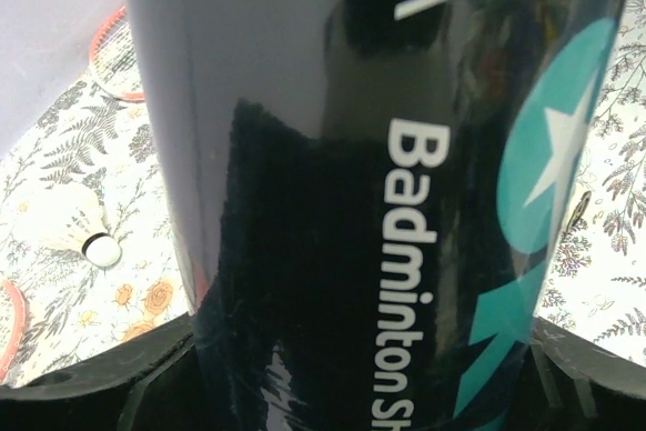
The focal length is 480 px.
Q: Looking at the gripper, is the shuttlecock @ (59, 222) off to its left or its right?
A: Left.
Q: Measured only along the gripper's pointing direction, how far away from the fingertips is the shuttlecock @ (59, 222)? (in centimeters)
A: Roughly 19 cm.
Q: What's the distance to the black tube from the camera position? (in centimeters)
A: Roughly 5 cm.
